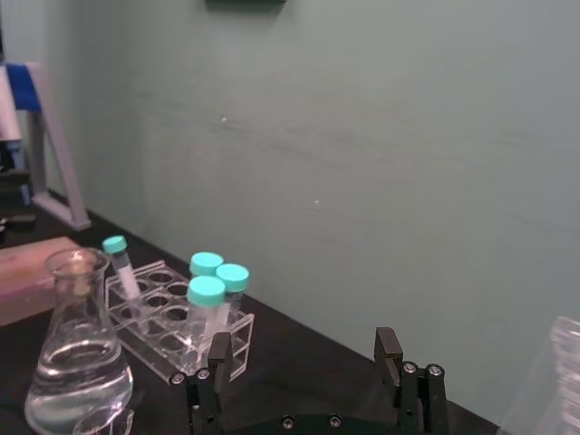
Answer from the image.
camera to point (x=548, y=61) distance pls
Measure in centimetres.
57.5 centimetres
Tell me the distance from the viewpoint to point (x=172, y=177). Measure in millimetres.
1115 millimetres
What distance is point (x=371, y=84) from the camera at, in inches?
29.0 inches
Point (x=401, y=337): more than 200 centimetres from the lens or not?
No
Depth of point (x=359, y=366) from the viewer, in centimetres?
44.2 centimetres
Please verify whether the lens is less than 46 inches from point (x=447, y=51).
Yes
